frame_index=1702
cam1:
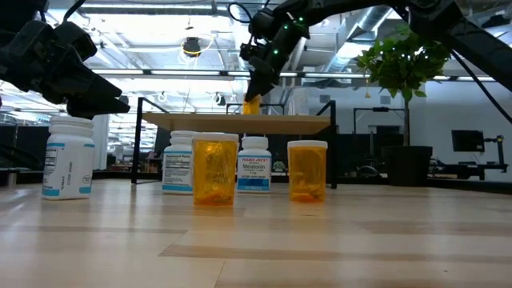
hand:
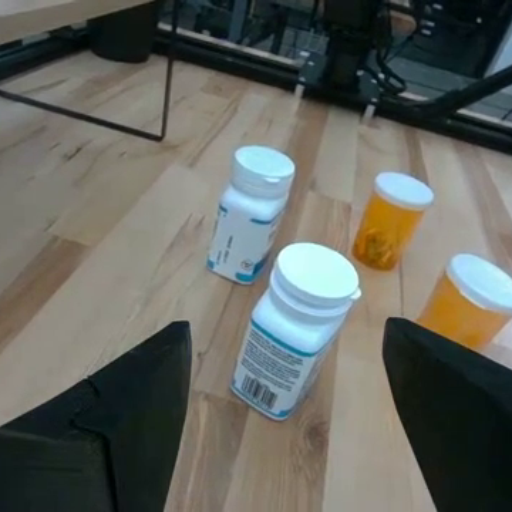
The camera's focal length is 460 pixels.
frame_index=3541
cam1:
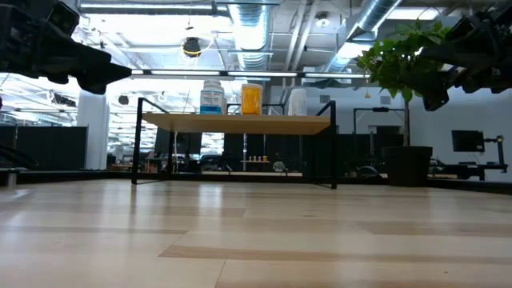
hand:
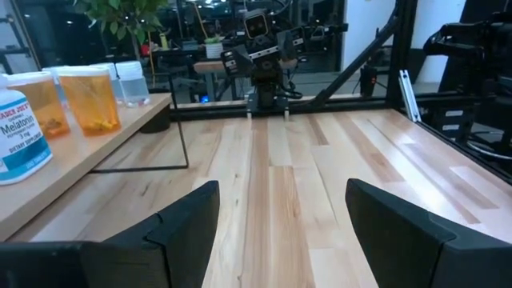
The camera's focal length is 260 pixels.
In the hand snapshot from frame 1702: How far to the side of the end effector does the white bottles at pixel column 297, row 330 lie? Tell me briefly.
Looks like 1.4 cm to the right.
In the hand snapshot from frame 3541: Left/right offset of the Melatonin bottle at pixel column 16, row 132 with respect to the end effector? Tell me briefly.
Best guess: 19.2 cm to the left.
